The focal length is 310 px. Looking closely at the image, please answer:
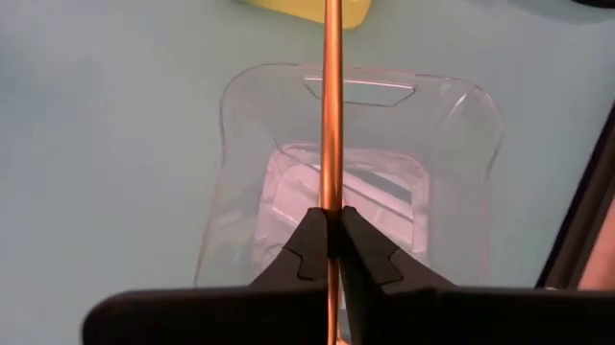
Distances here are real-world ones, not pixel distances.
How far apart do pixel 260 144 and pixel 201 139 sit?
0.201ft

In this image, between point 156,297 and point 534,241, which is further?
point 534,241

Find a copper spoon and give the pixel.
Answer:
(332, 115)

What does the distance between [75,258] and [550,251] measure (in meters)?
0.42

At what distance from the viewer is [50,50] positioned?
0.37 m

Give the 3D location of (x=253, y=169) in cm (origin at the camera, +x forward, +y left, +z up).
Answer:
(30.0, 5.1, 0.2)

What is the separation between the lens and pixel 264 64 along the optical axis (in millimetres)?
333

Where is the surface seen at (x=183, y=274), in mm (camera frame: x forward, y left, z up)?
(278, 110, -92)

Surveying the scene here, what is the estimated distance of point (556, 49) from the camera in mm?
305

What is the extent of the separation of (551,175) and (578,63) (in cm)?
12.1

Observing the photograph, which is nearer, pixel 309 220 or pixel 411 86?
pixel 309 220

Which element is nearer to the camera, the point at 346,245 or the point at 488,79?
the point at 346,245

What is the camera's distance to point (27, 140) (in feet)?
1.10

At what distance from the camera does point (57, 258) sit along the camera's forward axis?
0.29 metres

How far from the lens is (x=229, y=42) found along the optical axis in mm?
346

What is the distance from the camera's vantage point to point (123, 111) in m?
0.33

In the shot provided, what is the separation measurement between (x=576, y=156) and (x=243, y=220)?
302 millimetres

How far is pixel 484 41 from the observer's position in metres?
0.32
